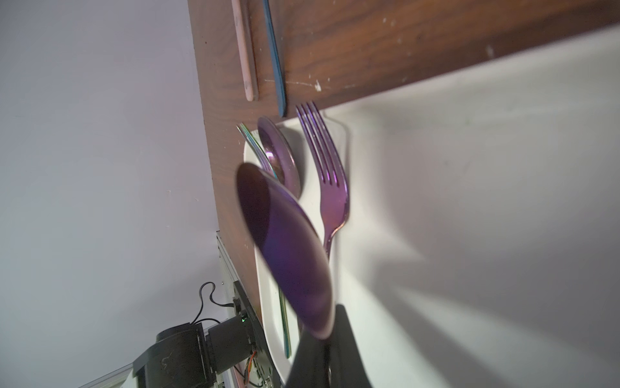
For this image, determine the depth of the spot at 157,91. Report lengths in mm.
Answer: 467 millimeters
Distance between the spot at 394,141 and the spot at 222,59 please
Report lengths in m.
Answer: 0.262 meters
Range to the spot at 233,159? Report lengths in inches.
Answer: 11.6 inches
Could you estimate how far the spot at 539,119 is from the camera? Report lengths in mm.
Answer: 48 millimeters
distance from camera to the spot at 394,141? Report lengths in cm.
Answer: 7.9 centimeters
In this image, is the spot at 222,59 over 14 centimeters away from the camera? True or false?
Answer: true
